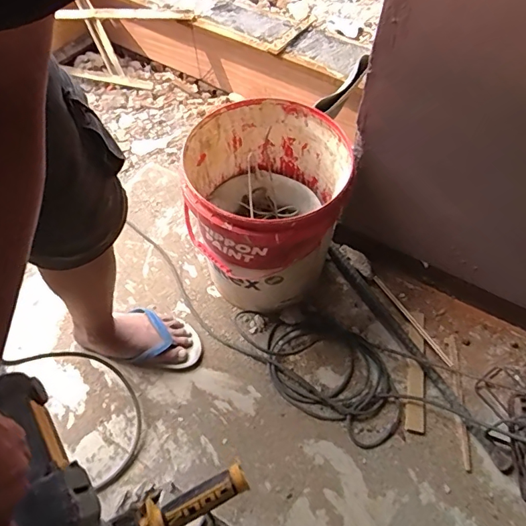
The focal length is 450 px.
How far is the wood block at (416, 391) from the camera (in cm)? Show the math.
Edges: (414, 362), (414, 433)
Actual size ≈ 14.0 cm
Size in pixels = 433 − 362 = 71 px
Depth = focal length × actual size / size in pixels = 450 × 14.0 / 71 = 88.7 cm
